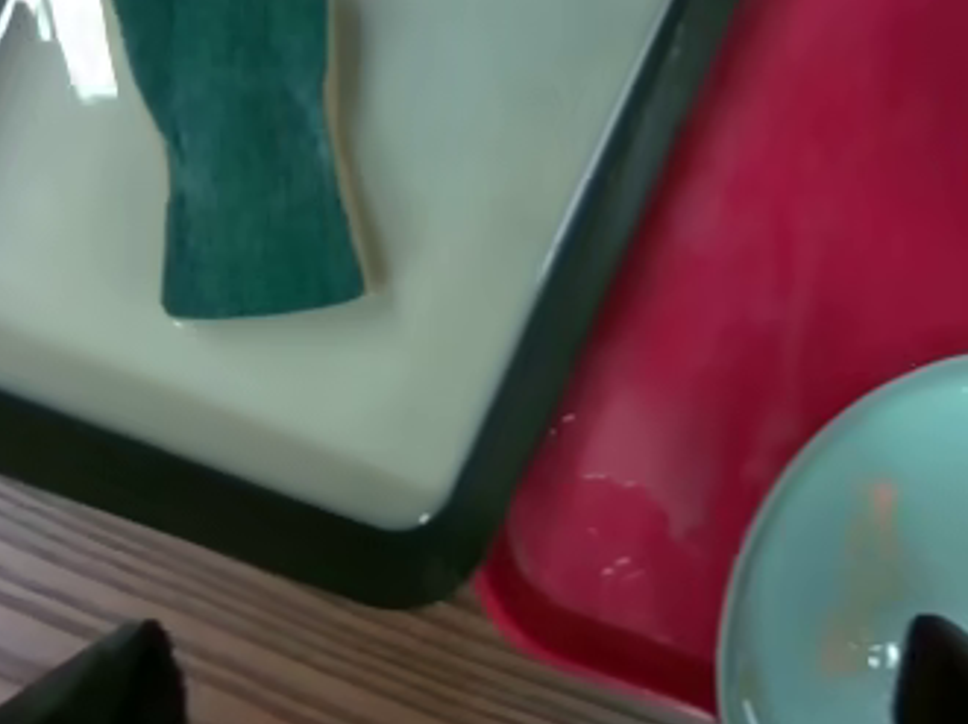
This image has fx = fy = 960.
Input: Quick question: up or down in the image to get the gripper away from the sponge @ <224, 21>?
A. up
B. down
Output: B
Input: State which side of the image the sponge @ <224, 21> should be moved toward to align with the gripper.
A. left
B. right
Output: B
